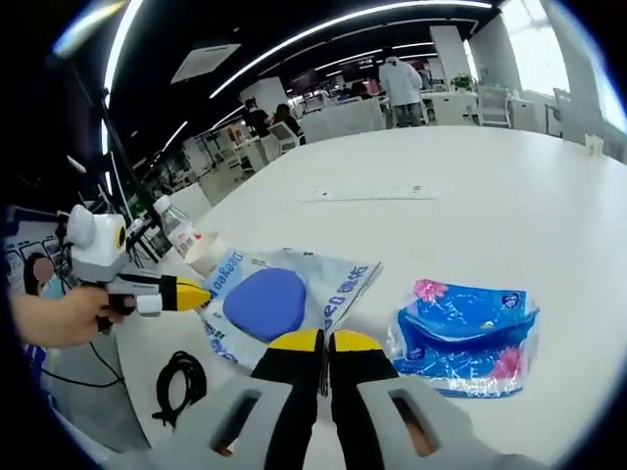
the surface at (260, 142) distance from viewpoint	370.7 cm
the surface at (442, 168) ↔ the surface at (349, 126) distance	72.0 cm
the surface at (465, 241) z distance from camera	22.3 cm
